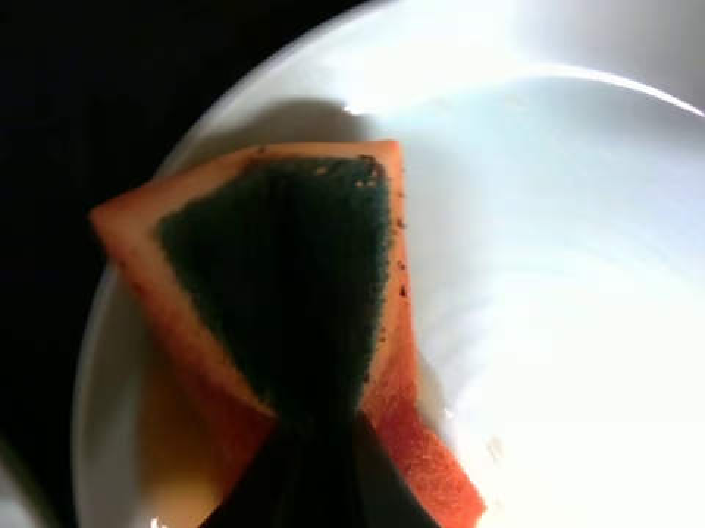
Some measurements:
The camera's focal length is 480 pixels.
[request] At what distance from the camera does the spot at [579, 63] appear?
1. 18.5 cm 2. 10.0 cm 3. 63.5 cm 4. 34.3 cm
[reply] 2
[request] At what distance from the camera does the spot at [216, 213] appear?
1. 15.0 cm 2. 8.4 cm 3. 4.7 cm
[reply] 2
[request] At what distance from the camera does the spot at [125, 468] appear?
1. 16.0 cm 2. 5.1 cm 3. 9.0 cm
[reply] 3
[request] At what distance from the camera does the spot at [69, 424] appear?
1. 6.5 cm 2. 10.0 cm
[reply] 2
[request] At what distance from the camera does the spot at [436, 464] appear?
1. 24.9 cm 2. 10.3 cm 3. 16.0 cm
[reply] 2
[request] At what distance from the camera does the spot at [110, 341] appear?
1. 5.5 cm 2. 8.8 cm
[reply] 2
